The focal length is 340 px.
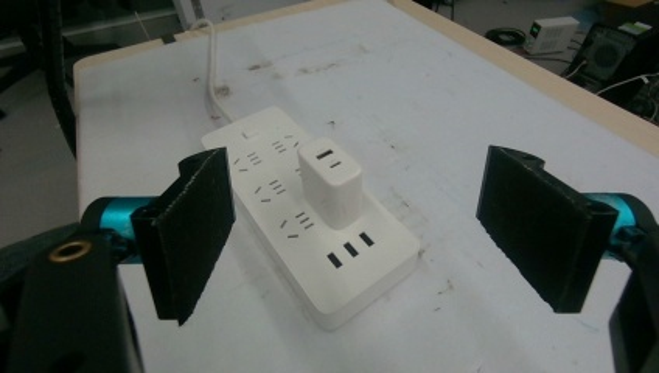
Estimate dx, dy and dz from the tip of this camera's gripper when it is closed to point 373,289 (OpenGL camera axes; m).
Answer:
(0.021, -0.062, -0.111)

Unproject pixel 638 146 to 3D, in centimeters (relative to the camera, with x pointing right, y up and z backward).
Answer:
(30.5, 3.9, -33.1)

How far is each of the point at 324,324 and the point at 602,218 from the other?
0.593 ft

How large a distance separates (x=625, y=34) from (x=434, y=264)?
1591 mm

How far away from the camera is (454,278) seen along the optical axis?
0.25 m

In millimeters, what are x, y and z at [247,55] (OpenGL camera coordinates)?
(-119, 193, -496)

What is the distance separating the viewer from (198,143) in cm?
36.5

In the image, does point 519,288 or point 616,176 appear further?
point 616,176

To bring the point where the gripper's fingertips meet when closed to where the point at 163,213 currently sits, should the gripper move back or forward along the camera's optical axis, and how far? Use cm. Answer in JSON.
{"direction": "back", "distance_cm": 3.9}

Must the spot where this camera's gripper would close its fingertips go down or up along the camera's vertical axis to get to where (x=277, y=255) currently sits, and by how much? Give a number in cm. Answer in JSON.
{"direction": "down", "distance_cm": 4.3}

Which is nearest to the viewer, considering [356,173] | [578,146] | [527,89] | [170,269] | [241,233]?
[170,269]

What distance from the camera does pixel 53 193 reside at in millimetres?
1335

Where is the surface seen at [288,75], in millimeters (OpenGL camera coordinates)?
(-54, 148, -451)

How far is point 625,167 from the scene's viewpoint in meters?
0.31

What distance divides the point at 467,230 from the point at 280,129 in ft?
0.62

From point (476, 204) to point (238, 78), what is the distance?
1.104ft

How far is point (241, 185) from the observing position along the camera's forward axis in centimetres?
28.1

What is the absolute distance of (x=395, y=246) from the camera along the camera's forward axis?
0.771 ft

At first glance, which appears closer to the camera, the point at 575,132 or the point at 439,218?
the point at 439,218

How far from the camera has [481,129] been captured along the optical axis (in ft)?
1.18

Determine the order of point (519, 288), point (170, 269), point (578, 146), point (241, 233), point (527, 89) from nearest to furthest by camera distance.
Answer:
point (170, 269) < point (519, 288) < point (241, 233) < point (578, 146) < point (527, 89)

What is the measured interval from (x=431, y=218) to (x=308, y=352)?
0.14 metres

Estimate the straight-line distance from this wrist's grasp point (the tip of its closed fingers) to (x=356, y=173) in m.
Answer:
0.11

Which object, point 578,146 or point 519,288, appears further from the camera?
point 578,146

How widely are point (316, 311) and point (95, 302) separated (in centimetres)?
17.3

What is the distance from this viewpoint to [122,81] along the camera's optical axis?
46.3 centimetres

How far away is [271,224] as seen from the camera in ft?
0.83
